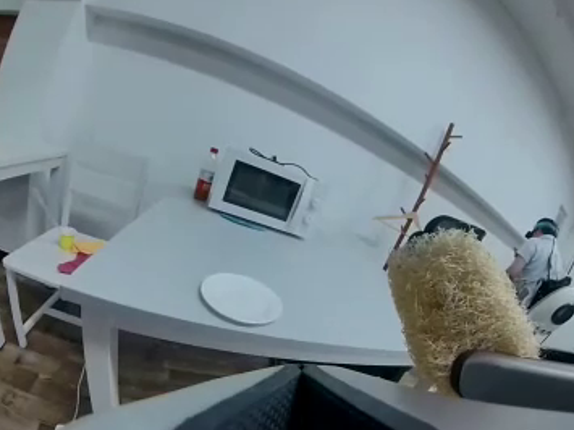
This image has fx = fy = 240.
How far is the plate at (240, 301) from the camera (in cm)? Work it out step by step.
Actual size ≈ 15.5 cm
Edges: (200, 283), (280, 315)
Size in pixels = √((280 − 200)² + (315 − 283)²) = 86 px
Distance = focal length × actual size ÷ size in pixels = 240 × 15.5 ÷ 86 = 43.3 cm
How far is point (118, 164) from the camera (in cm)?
88.4
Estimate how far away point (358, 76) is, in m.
1.158
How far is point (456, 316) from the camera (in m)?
0.102
